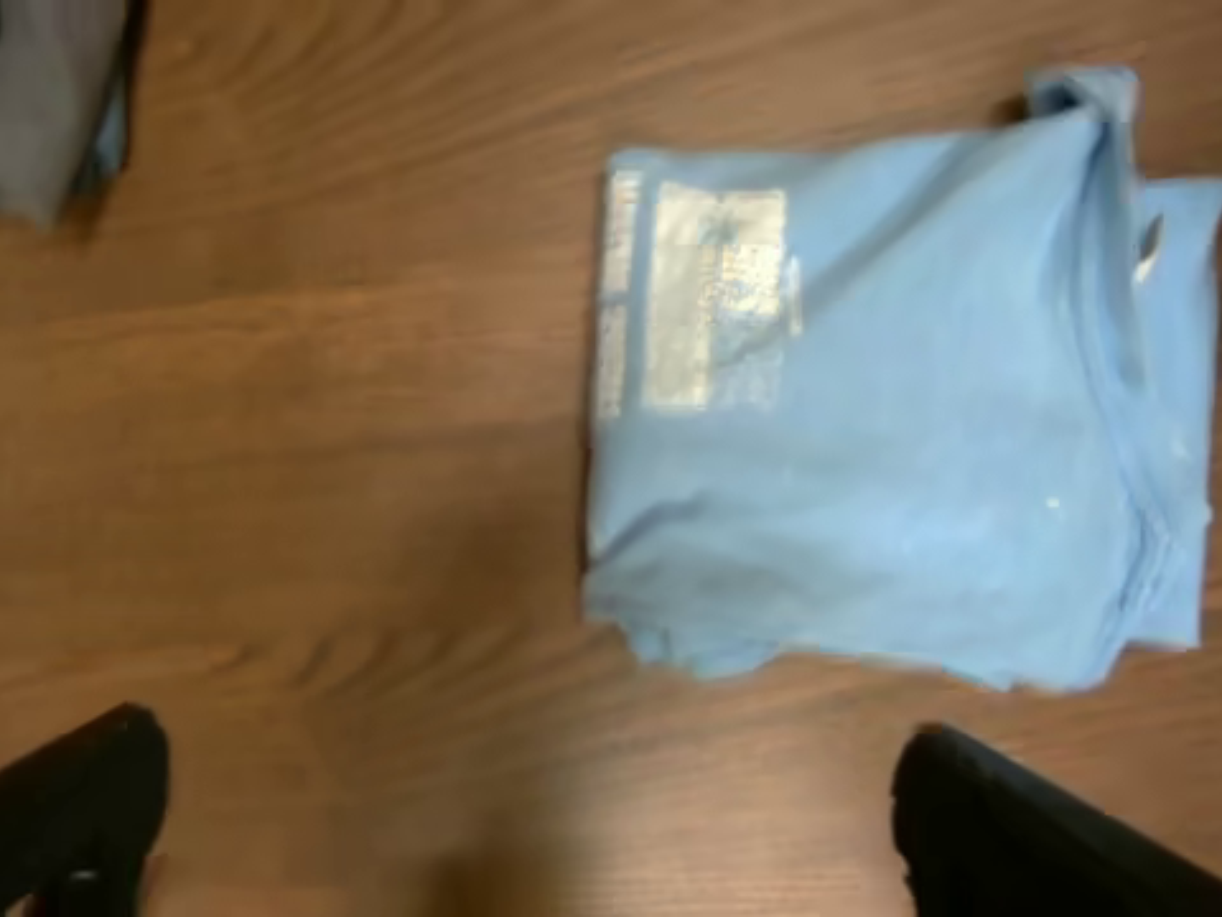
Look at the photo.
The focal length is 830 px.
Input: distance camera the T-shirt seen at <892, 436>
I need it in cm.
Output: 32.5
Input: Edge to edge, how wide is the T-shirt seen at <892, 436>? I need it in cm.
Output: 24.2
